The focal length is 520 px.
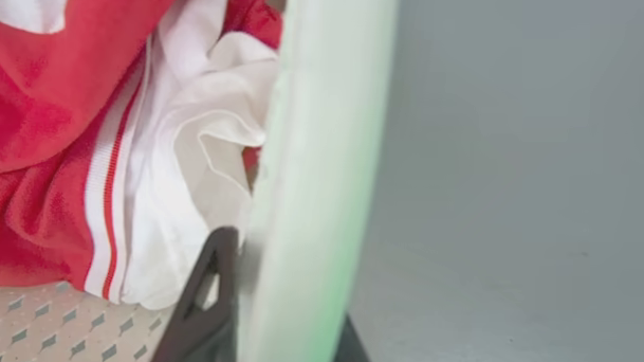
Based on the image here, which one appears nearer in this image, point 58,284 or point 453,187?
point 58,284

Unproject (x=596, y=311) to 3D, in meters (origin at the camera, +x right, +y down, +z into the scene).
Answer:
(0.158, 0.076, 0.319)

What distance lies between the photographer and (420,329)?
333 millimetres

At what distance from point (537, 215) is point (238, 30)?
0.210 m

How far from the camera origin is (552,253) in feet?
1.047

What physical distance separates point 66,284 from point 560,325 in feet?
0.908

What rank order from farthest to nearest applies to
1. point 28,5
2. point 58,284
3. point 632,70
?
point 632,70 → point 58,284 → point 28,5

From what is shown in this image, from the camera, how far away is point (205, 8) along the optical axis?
0.613 feet

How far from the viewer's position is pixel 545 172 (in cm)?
31.6

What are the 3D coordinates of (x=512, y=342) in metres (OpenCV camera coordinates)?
(0.114, 0.098, 0.327)

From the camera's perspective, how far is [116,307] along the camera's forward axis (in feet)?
0.650

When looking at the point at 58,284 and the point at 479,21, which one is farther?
the point at 479,21

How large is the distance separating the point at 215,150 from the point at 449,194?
0.599 ft

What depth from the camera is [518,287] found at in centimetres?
32.3

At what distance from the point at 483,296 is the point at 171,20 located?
9.57 inches

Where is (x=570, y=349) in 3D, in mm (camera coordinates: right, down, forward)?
(146, 100, 323)

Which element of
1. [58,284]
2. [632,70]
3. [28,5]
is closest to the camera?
[28,5]

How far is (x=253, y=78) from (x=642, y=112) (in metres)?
0.232

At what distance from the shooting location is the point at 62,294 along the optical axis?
0.199 metres

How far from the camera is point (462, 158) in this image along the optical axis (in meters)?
0.320

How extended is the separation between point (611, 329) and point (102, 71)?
0.309 meters

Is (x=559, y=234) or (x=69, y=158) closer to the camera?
(x=69, y=158)

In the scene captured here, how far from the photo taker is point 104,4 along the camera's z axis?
161mm
